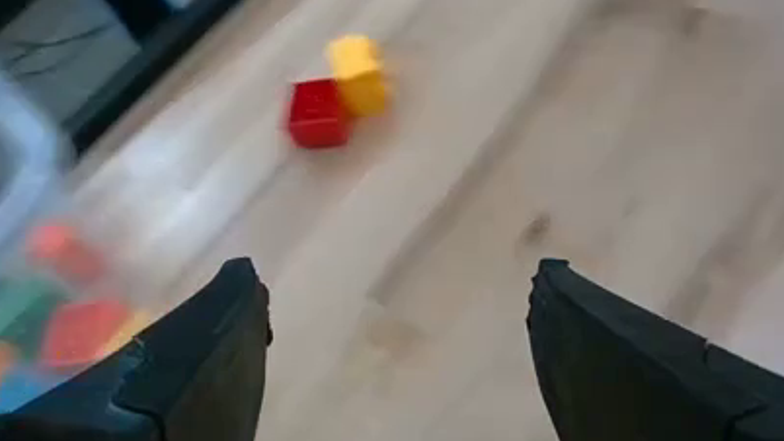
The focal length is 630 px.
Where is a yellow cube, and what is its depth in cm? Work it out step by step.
Location: (352, 53)
Edges: (347, 35), (371, 114)
Span in pixels = sqrt((371 - 347)^2 + (114 - 35)^2) = 83 px
Real span: about 4.5 cm
Distance = focal length * real span / span in pixels = 630 * 4.5 / 83 = 34.2 cm
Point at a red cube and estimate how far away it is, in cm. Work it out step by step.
Location: (318, 121)
Edges: (319, 80), (319, 147)
Span in pixels = 147 - 80 = 67 px
Real span: about 3.7 cm
Distance = focal length * real span / span in pixels = 630 * 3.7 / 67 = 34.8 cm
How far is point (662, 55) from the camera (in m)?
0.317
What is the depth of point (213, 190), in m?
0.362
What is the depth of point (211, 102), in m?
0.408
